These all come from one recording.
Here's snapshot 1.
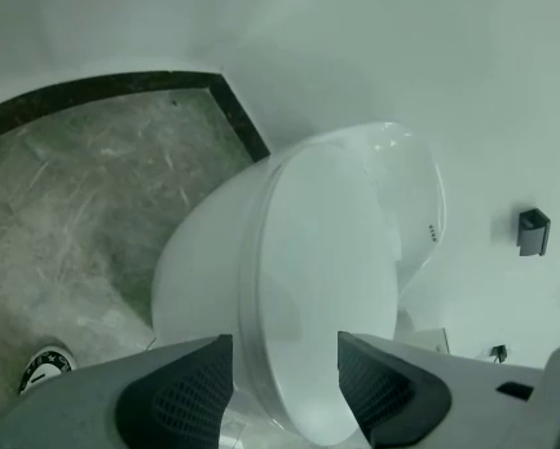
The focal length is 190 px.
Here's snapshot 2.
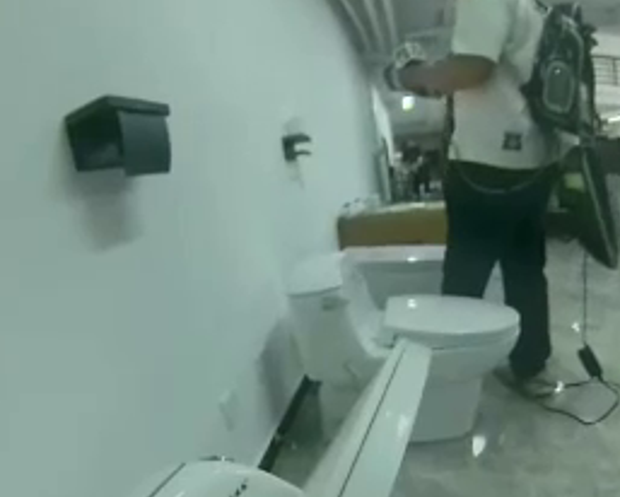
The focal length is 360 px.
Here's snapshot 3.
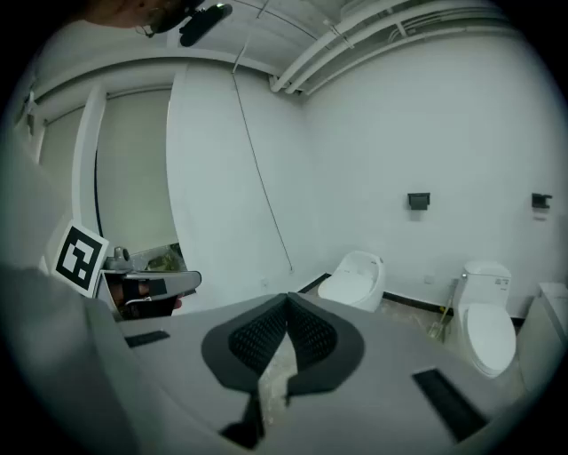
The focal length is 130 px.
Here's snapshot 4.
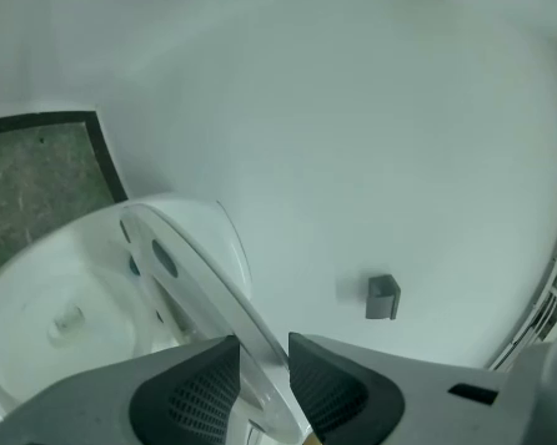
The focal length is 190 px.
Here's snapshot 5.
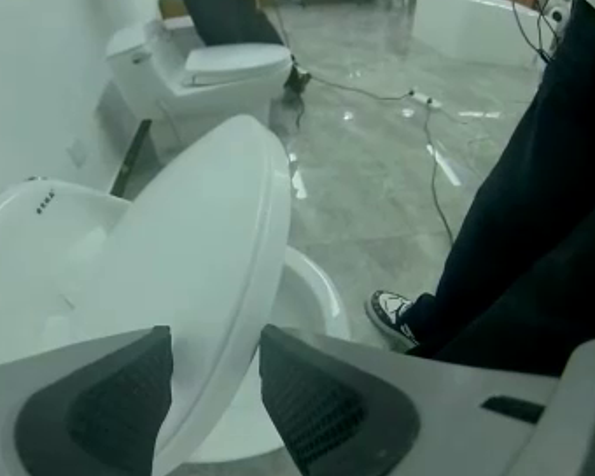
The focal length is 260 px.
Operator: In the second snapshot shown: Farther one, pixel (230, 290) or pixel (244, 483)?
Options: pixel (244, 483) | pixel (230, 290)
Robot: pixel (230, 290)
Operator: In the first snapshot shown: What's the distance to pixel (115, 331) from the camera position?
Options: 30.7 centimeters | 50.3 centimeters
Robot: 30.7 centimeters
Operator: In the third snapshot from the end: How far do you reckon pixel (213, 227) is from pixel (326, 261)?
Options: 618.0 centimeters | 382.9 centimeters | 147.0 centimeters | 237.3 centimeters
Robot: 147.0 centimeters
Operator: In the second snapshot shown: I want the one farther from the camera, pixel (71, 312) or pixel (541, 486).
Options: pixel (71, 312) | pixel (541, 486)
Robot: pixel (541, 486)
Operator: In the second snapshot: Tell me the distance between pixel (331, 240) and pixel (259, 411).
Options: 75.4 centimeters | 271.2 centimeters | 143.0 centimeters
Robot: 143.0 centimeters
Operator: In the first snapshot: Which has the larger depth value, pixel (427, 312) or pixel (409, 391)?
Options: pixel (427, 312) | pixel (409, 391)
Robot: pixel (427, 312)
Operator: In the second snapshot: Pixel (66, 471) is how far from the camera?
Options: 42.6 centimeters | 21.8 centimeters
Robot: 42.6 centimeters
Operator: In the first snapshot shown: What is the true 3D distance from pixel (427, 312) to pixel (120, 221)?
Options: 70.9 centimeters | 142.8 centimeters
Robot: 142.8 centimeters
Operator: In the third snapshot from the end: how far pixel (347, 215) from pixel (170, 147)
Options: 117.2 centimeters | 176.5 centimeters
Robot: 176.5 centimeters
